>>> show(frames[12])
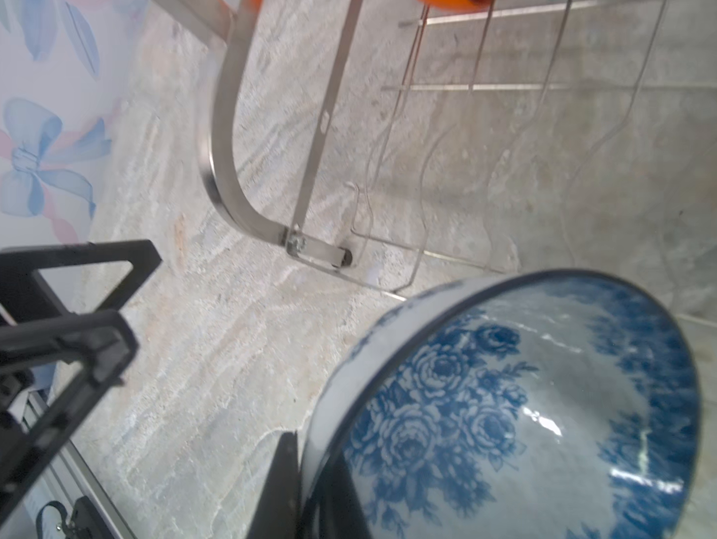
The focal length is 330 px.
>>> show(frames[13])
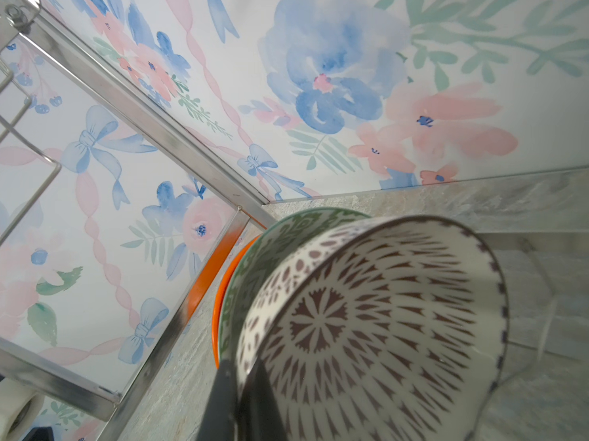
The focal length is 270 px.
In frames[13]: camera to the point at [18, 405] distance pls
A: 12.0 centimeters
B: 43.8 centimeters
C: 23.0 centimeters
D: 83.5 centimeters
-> A
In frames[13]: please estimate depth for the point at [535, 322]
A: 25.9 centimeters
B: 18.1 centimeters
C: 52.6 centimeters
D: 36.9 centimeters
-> B
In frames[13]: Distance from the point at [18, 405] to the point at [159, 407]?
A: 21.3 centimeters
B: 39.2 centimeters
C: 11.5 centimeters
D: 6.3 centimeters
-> B
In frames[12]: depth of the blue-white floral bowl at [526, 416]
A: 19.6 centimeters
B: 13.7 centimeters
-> B
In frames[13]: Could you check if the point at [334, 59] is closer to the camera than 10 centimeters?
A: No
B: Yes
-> A
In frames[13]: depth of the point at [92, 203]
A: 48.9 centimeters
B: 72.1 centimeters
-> A
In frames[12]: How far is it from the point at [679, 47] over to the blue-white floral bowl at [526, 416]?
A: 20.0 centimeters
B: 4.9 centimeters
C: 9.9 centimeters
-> A
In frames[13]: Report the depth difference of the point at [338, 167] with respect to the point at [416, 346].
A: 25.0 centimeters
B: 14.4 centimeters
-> A
